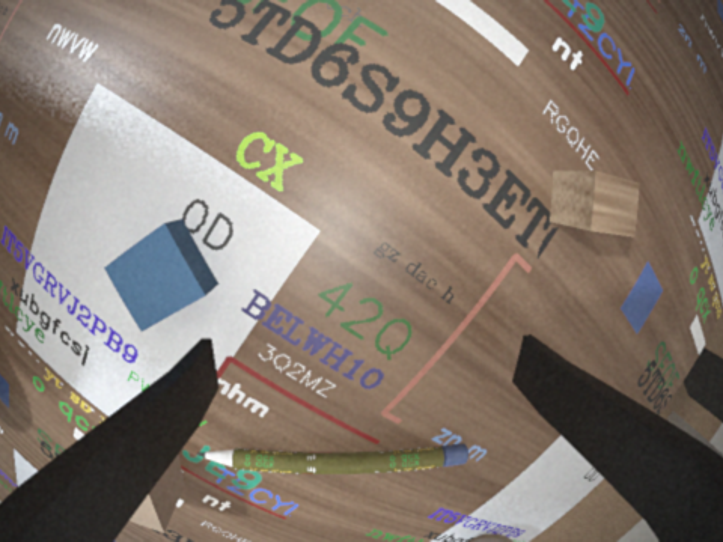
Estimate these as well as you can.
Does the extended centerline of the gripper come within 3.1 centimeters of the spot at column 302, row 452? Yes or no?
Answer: No
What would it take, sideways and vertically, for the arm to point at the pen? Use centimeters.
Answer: Jog 1.0 centimeters left and 4.7 centimeters down.
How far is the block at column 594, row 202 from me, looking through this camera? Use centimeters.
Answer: Depth: 7.6 centimeters.
